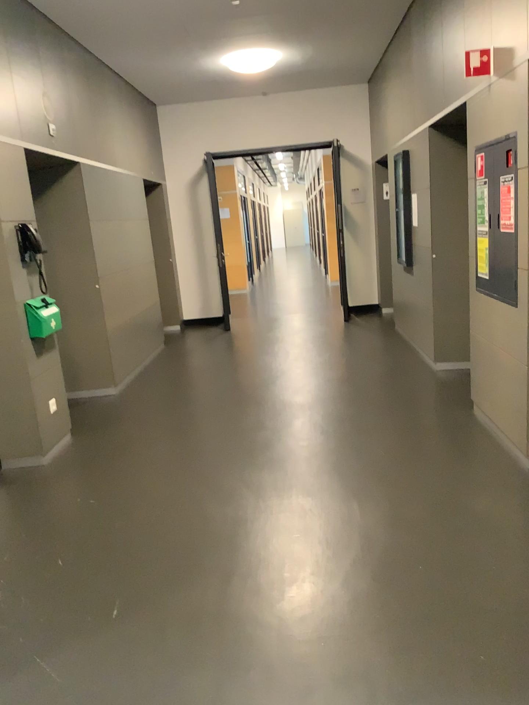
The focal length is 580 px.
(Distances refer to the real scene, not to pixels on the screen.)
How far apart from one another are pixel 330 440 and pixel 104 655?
6.90 feet

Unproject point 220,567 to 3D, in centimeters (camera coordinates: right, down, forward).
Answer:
(-20, 95, 256)

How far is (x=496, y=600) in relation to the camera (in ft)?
7.18

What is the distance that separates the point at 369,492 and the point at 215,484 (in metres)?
0.88

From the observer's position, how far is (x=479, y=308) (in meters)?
3.92

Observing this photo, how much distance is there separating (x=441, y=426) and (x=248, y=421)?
138 cm

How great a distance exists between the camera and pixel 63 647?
84.4 inches

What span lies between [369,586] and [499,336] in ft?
6.01

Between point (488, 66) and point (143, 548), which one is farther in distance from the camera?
point (488, 66)

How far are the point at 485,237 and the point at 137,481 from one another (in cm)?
259

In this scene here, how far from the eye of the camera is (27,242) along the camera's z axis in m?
3.87

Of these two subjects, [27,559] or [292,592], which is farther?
[27,559]

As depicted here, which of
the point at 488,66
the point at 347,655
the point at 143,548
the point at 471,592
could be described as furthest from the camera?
the point at 488,66

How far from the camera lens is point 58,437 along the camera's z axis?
13.7ft

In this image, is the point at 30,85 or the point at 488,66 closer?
the point at 488,66

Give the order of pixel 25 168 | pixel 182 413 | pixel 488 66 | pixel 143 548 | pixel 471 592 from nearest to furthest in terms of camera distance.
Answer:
pixel 471 592, pixel 143 548, pixel 488 66, pixel 25 168, pixel 182 413

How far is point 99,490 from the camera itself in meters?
3.44

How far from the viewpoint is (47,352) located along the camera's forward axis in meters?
4.03

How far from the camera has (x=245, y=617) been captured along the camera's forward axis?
222 cm

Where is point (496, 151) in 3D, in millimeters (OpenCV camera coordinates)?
(1281, -1107, 3254)

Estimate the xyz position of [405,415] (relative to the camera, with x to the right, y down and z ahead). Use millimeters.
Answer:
(999, 469, 4191)

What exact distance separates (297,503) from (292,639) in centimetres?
100

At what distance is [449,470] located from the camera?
10.7 ft
